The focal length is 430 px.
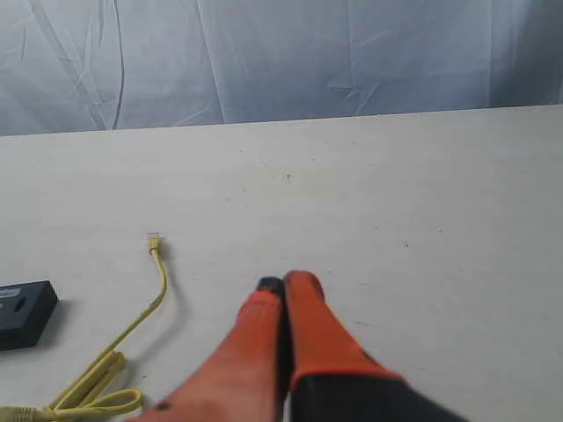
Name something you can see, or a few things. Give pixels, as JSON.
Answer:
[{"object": "cable", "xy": [133, 328]}]

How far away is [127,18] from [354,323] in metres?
0.616

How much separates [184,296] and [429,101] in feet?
1.870

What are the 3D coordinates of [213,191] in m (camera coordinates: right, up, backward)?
(-0.082, 0.000, -0.527)

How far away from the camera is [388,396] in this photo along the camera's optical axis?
64 millimetres

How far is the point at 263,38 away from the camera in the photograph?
71.4 cm

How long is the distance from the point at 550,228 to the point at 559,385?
18.1 centimetres

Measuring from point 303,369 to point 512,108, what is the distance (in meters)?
0.716

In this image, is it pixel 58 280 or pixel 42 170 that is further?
pixel 42 170

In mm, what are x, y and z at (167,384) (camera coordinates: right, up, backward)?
(-78, -134, -302)

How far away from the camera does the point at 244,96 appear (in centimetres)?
77.5

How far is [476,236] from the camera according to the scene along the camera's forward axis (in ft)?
1.372

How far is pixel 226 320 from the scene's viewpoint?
1.138ft

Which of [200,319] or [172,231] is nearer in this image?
[200,319]

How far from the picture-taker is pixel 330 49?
0.720 meters

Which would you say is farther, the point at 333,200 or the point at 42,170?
the point at 42,170

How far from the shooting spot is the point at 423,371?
301 millimetres

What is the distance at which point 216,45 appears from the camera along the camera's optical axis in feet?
2.381
